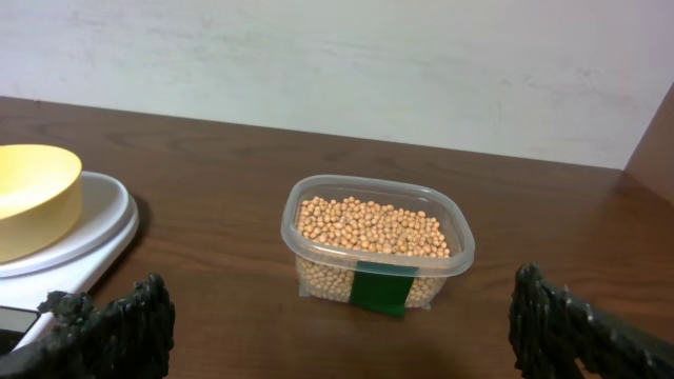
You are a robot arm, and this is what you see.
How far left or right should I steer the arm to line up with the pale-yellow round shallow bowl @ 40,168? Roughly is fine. Around 0.26 m left.
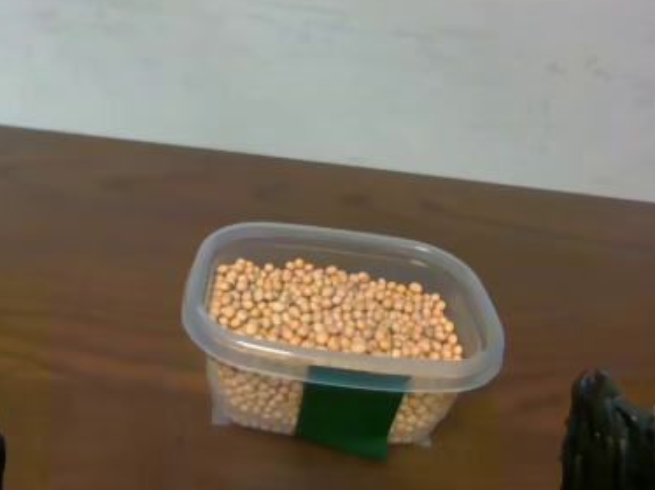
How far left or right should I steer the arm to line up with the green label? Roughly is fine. Around 0.04 m right.
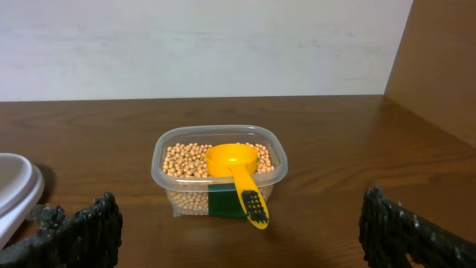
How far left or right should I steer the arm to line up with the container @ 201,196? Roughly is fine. Around 0.04 m left.
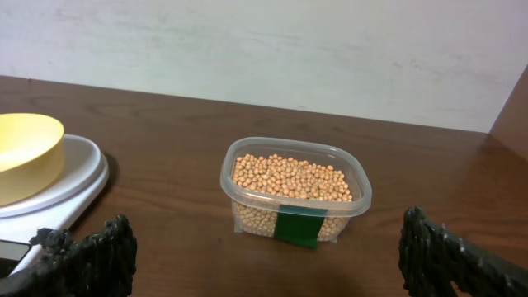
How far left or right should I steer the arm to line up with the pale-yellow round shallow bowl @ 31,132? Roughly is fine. Around 0.26 m left.
